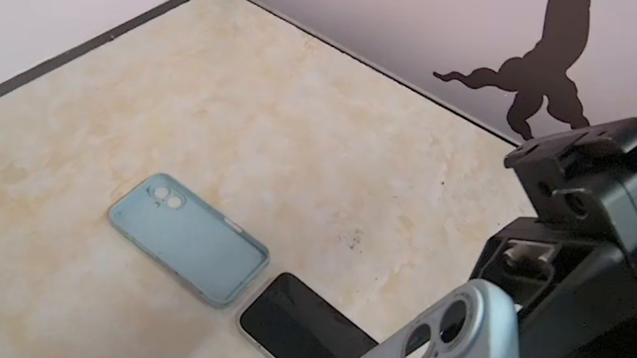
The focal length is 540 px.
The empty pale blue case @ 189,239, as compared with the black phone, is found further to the left in the image.
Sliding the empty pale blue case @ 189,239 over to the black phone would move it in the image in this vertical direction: down.
